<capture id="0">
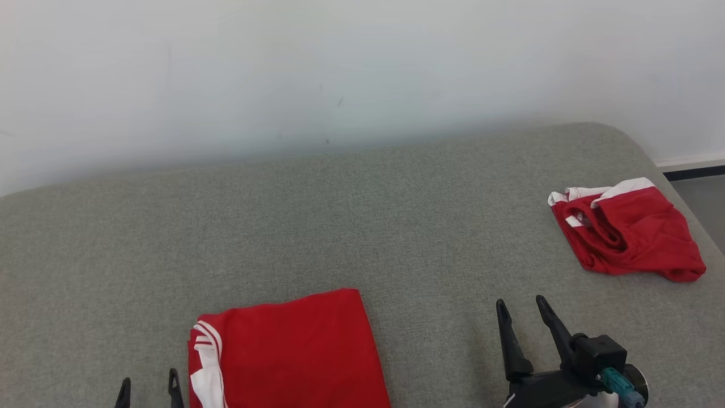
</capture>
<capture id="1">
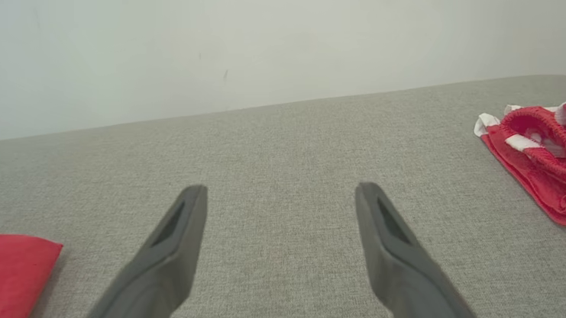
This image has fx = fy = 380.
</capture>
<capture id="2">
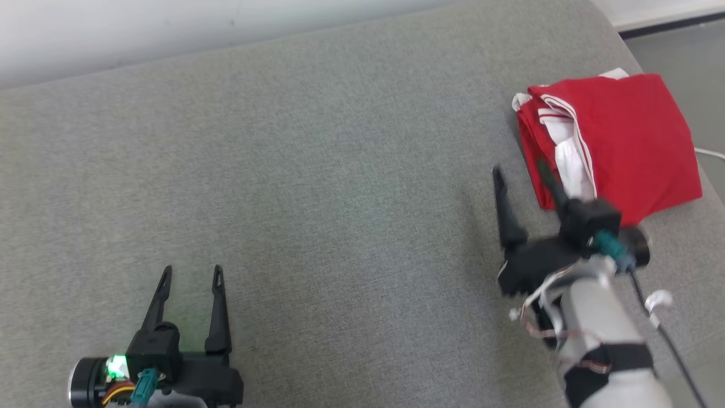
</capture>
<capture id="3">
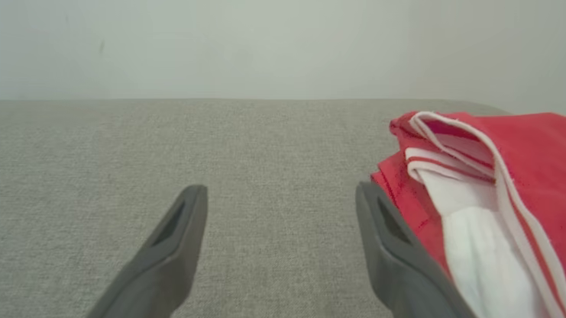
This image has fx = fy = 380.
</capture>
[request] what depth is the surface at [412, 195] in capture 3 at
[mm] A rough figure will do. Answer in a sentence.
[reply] The depth is 177 millimeters.
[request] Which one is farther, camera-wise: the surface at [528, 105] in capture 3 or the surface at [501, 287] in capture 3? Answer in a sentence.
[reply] The surface at [528, 105] in capture 3 is farther.
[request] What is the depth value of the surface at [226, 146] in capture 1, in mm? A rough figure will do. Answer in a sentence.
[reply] The camera is 358 millimeters from the surface at [226, 146] in capture 1.
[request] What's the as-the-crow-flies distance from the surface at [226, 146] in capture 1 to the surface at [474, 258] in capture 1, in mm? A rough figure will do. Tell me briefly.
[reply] Roughly 233 millimeters.
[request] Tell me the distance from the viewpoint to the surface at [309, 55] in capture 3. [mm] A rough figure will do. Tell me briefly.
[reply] Estimated at 517 millimeters.
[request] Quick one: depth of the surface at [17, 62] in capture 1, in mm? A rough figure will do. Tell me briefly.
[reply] Close to 631 millimeters.
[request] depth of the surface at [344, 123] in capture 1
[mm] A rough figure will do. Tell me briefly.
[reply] Maybe 373 millimeters.
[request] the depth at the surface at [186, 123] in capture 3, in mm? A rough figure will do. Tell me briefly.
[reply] Maybe 315 millimeters.
